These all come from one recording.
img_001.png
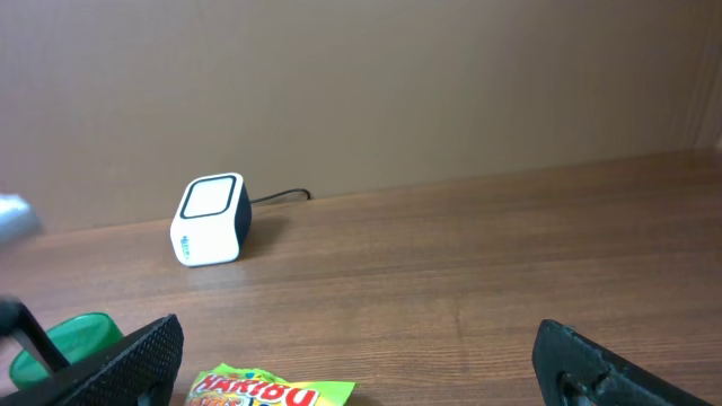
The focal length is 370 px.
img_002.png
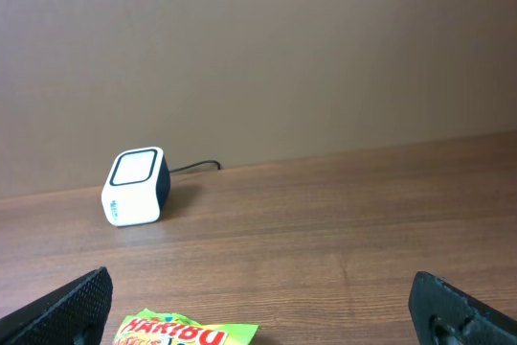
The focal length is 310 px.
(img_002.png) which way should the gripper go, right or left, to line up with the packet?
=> Left
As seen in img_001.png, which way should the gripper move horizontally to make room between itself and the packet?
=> Right
